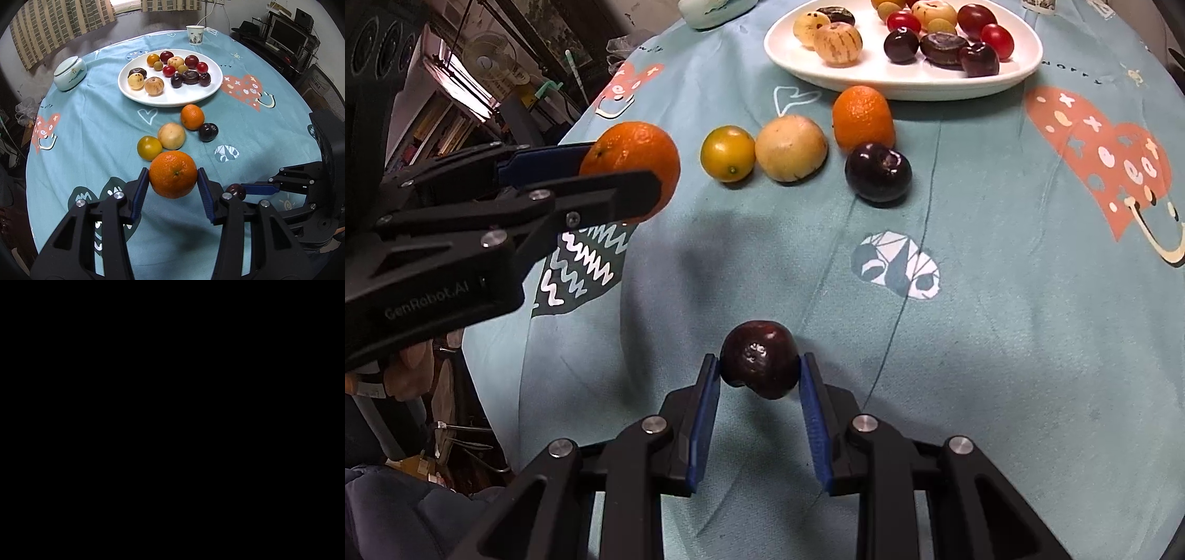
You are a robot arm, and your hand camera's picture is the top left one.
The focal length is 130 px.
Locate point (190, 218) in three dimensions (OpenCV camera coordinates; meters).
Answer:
(0.026, 0.119, 0.164)

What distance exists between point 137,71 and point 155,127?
15.9 centimetres

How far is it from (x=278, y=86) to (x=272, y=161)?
28.0 cm

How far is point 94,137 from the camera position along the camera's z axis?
0.235m

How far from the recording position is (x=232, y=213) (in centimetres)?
6.0

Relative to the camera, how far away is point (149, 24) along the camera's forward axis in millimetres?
767

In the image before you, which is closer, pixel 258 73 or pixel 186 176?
pixel 186 176

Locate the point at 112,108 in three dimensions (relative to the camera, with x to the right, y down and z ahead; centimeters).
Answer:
(-13.3, -6.2, 26.7)

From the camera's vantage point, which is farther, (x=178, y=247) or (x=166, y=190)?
(x=178, y=247)

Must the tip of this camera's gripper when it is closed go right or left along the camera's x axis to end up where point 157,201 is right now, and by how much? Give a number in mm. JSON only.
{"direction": "left", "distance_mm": 22}

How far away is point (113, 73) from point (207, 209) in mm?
414

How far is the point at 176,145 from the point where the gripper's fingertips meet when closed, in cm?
8.2

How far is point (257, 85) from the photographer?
30.6cm

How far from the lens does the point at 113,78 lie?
1.090 feet

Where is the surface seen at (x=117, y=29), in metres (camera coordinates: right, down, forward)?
(-0.427, -0.837, 0.707)

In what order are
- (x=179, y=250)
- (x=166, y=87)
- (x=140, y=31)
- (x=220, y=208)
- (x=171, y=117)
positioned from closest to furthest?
1. (x=220, y=208)
2. (x=179, y=250)
3. (x=171, y=117)
4. (x=166, y=87)
5. (x=140, y=31)

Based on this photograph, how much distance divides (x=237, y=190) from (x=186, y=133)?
130 millimetres

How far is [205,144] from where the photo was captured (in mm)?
227

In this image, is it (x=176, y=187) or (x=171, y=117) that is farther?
(x=171, y=117)

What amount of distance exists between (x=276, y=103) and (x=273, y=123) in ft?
0.268

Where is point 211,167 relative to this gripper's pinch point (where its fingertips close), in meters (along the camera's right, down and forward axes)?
(0.065, 0.015, 0.074)

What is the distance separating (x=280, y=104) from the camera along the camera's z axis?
0.272m

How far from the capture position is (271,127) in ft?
0.787

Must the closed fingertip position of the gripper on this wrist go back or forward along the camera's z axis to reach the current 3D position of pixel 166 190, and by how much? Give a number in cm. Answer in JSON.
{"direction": "back", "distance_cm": 2.7}

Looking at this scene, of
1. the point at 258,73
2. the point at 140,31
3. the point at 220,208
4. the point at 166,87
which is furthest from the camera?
the point at 140,31

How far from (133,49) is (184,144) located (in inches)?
17.77

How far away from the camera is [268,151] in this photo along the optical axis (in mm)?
213
